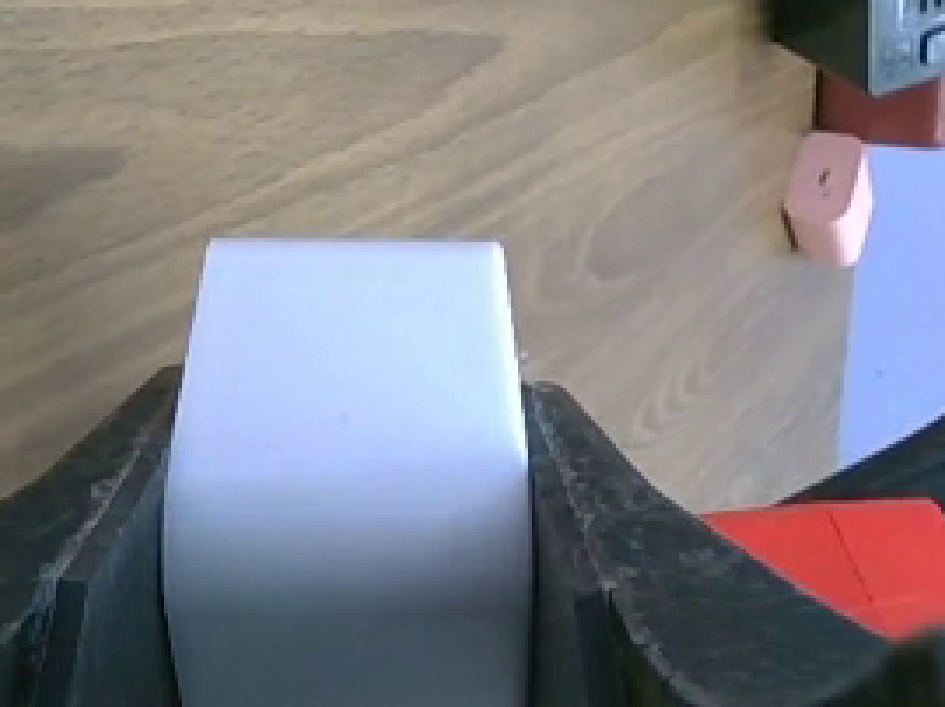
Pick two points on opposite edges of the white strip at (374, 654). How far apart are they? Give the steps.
Real size ~ 3.0 cm
Opposite edges: (173, 654), (530, 654)
Size in pixels = 530 - 173 = 357 px
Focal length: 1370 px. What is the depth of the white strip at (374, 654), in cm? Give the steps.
Distance from the camera = focal length * real size / size in pixels = 1370 * 3.0 / 357 = 11.5 cm
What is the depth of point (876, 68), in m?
0.476
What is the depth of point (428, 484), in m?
0.114
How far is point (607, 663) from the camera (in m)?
0.082
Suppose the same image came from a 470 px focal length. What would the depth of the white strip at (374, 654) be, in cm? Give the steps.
Distance from the camera = focal length * real size / size in pixels = 470 * 3.0 / 357 = 3.9 cm
